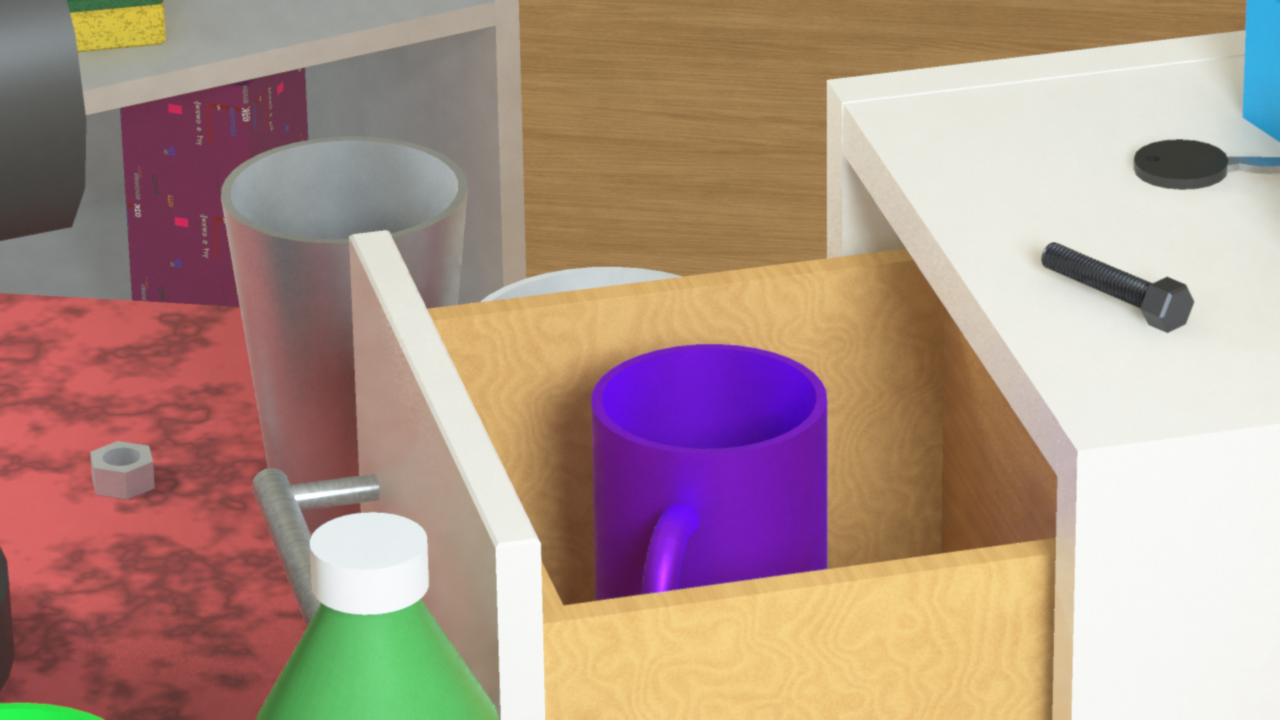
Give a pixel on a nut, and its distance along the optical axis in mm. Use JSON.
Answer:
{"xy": [122, 470], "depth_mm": 1863}

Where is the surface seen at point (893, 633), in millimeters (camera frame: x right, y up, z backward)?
(69, -74, -1557)

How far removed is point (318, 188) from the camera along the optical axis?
6.078 feet

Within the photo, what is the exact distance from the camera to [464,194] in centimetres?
181.2

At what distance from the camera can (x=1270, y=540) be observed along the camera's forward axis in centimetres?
154.1

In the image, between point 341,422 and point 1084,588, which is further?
point 341,422

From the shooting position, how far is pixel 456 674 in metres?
1.482

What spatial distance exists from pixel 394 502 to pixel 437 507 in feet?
0.232

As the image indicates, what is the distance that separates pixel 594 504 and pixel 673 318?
80mm

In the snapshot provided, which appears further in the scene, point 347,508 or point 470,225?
point 470,225

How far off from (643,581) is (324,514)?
0.850ft

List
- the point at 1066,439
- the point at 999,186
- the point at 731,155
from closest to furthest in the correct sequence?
the point at 1066,439
the point at 999,186
the point at 731,155

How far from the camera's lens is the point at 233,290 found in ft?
10.102

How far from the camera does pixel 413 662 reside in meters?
1.471

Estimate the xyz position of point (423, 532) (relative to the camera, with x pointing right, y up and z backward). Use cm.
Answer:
(-5.6, -4.4, -147.4)

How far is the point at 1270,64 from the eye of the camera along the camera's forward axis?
1.676m

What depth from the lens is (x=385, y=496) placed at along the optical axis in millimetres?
1674

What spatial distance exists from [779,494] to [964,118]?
0.472 feet
